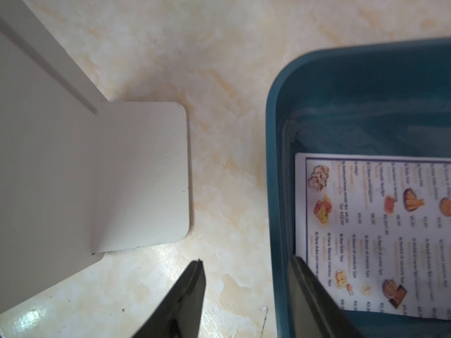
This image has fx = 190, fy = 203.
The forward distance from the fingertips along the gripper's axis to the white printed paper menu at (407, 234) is 7.6 centimeters.
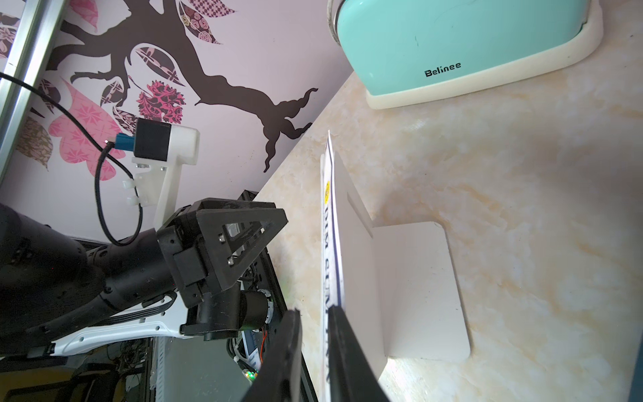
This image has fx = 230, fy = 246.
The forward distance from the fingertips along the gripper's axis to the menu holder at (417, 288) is 15.0 centimeters.
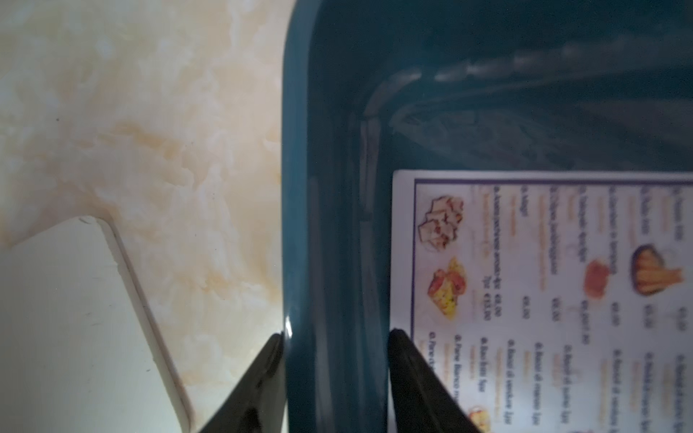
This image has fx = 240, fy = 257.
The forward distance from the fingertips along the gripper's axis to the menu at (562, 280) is 2.2 centimeters.
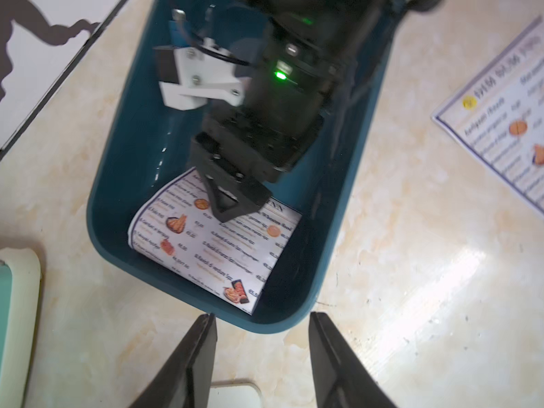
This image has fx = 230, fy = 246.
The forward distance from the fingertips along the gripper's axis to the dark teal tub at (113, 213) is 15.6 centimeters.
